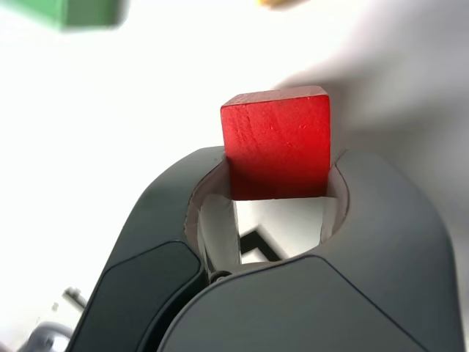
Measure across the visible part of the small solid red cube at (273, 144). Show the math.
True size ≈ 3.9 cm
Edge pixels: (225, 149), (330, 139)
Size in pixels = √((330 − 225)² + (149 − 139)²) = 105 px
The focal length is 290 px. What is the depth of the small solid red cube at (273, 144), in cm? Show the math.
Depth = focal length × true size ÷ size in pixels = 290 × 3.9 ÷ 105 = 10.8 cm
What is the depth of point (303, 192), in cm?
11.1
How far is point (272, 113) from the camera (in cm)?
10.3
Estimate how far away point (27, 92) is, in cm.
22.9
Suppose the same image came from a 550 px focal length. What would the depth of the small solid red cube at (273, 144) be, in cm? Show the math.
Depth = focal length × true size ÷ size in pixels = 550 × 3.9 ÷ 105 = 20.4 cm
